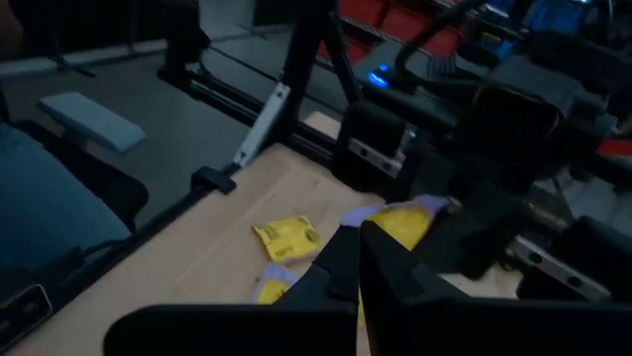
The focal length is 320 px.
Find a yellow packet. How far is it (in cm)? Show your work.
Location: (292, 241)
Edge pixels: (265, 245), (316, 233)
Apparent size = √((316 − 265)² + (245 − 233)²) = 52 px
Real size ≈ 7.2 cm
Distance = focal length × real size ÷ apparent size = 320 × 7.2 ÷ 52 = 44.3 cm
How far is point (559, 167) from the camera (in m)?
0.196
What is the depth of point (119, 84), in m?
2.203
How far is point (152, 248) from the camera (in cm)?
35.8
